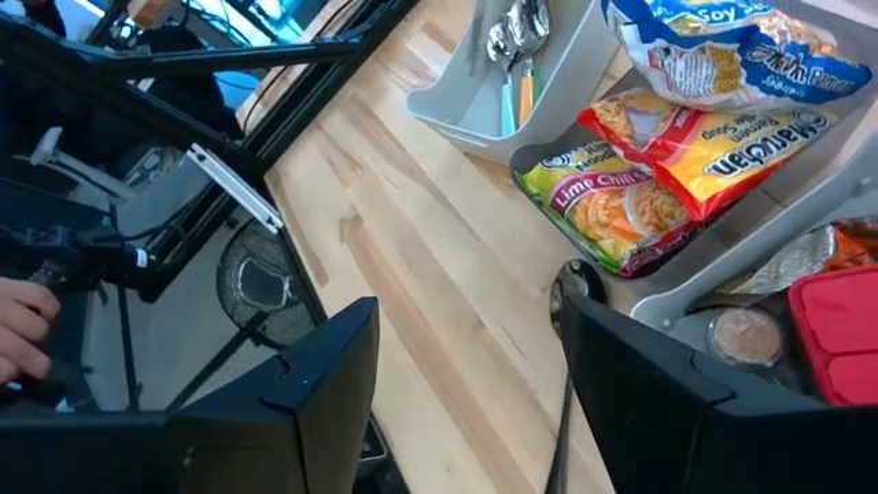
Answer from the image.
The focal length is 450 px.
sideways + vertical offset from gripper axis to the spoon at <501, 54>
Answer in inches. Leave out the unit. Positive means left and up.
(-2.2, 3.0)

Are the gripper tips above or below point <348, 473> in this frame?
above

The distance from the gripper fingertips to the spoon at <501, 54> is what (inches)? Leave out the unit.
16.3

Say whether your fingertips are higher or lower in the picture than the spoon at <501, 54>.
lower

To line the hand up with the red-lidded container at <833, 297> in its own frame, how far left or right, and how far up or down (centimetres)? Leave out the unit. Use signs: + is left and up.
(-18.2, -4.4)

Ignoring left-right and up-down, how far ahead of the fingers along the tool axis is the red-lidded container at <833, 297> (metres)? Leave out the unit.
0.095

